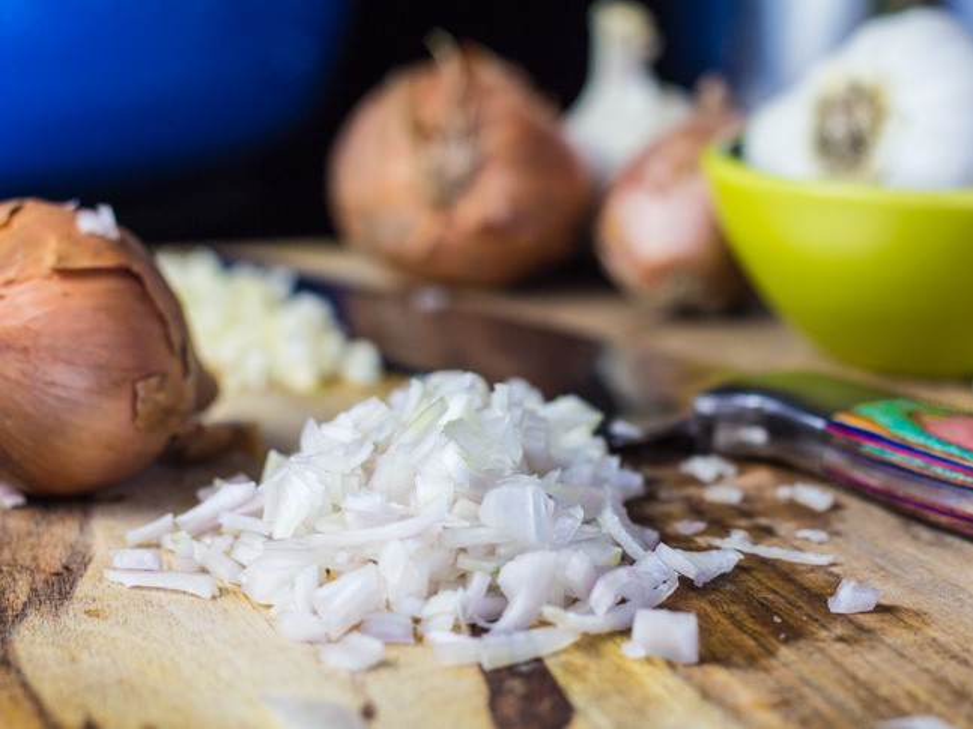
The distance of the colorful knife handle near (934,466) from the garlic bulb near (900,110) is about 0.094 metres.
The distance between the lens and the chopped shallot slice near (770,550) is 0.293 metres.
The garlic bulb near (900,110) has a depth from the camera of 0.363 metres.
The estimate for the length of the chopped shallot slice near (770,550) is 0.019 metres.
